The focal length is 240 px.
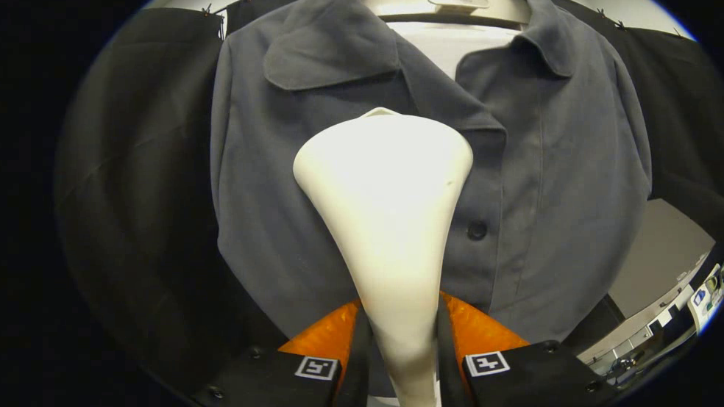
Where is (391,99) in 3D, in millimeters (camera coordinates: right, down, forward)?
(17, -77, 142)

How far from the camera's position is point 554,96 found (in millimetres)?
127

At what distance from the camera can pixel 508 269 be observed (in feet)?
0.627

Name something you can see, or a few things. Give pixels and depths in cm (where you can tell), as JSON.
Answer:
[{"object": "cluttered desk", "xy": [668, 336]}, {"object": "grey collared shirt", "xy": [558, 167], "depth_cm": 15.0}, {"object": "white garment steamer", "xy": [388, 197], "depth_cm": 12.0}]

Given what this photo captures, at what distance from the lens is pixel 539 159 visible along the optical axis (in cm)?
15.1

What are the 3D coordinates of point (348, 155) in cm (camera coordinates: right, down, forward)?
(-0.8, -2.9, 12.5)

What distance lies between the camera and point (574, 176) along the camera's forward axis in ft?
0.492

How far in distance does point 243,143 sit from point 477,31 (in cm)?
20.2

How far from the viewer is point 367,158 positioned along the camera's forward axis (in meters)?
0.123

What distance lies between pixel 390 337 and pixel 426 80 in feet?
0.580

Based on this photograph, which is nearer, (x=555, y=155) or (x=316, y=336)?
(x=316, y=336)

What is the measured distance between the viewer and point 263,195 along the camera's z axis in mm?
177

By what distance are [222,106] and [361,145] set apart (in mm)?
131

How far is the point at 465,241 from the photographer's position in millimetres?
183

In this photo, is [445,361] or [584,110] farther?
[584,110]

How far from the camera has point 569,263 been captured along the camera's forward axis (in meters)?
0.179

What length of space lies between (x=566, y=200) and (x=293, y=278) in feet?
0.859
